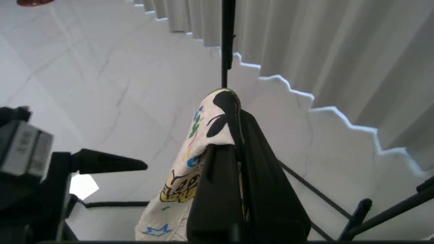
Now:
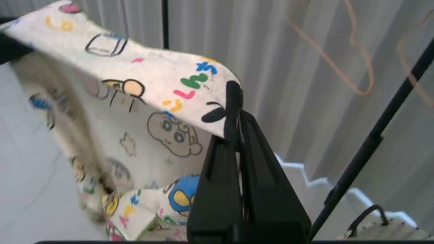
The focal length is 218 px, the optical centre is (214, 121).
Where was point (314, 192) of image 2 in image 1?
[387, 162]
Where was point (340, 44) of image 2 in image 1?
out of view
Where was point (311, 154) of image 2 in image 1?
[393, 120]
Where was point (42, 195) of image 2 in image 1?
[110, 136]
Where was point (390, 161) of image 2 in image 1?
out of view
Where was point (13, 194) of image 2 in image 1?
[88, 132]
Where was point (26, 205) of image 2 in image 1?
[98, 143]
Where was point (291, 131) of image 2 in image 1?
[372, 90]
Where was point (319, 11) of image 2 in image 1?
out of view
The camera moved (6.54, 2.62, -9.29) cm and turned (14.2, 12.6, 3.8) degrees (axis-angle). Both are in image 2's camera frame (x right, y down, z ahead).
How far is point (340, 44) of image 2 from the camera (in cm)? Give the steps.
Same point in image 1: out of view, so can't triangulate
Depth ≈ 98.0 cm
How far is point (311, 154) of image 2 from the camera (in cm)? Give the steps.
Same point in image 1: (393, 120)
Lens distortion: too large to triangulate
Depth ≈ 130.3 cm
